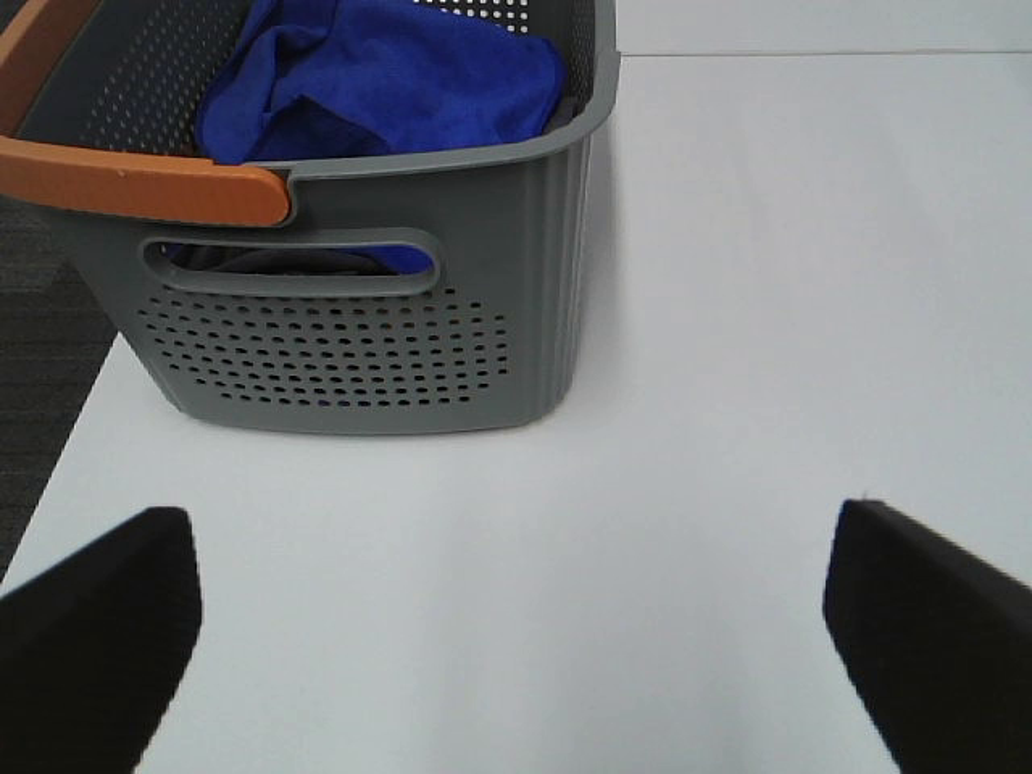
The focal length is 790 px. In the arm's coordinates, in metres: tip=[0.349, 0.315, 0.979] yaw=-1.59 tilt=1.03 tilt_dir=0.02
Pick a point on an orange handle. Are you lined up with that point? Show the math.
Orange handle: pixel (145, 178)
Going straight down, the gripper lands: below the image
Error right in the image ~ -0.132 m
Error up in the image ~ 0.173 m
Image right, in the arm's axes = (cos(yaw), sin(yaw)) = (cos(-1.59), sin(-1.59)) = (-0.019, -1.000)
Image up, in the arm's axes = (-sin(yaw), cos(yaw)) = (1.000, -0.019)
Move = error right * image right + error up * image up = -0.132 * (-0.019, -1.000) + 0.173 * (1.000, -0.019) = (0.176, 0.129) m
Target = tip + move = (0.349, 0.315) + (0.176, 0.129) = (0.525, 0.444) m
Distance to move = sqrt(0.176**2 + 0.129**2) = 0.218 m
Lined up (within 0.02 m)? 0.218 >= 0.02, so no
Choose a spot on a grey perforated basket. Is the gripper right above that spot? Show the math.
Grey perforated basket: pixel (355, 349)
Going straight down, the gripper lands: below the image
Error right in the image ~ -0.077 m
Error up in the image ~ 0.179 m
Image right, in the arm's axes = (cos(yaw), sin(yaw)) = (cos(-1.59), sin(-1.59)) = (-0.019, -1.000)
Image up, in the arm's axes = (-sin(yaw), cos(yaw)) = (1.000, -0.019)
Move = error right * image right + error up * image up = -0.077 * (-0.019, -1.000) + 0.179 * (1.000, -0.019) = (0.180, 0.074) m
Target = tip + move = (0.349, 0.315) + (0.180, 0.074) = (0.529, 0.389) m
Distance to move = sqrt(0.180**2 + 0.074**2) = 0.195 m
Lined up (within 0.02 m)? 0.195 >= 0.02, so no
